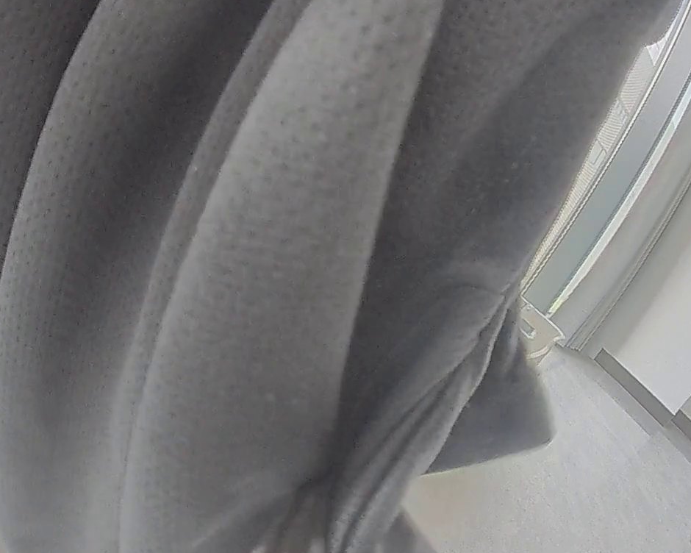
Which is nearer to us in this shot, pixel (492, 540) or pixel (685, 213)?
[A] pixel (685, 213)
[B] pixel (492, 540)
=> [B]
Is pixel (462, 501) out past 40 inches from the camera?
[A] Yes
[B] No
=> [B]
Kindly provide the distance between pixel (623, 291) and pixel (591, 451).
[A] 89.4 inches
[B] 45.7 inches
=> [B]
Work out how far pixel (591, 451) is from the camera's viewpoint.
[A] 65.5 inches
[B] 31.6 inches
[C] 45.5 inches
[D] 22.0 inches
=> [C]
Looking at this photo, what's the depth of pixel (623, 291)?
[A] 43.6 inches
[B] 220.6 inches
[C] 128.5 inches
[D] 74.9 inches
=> [D]
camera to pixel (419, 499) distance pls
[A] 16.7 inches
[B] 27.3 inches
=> [B]
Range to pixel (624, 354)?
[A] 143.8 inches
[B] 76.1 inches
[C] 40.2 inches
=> [B]
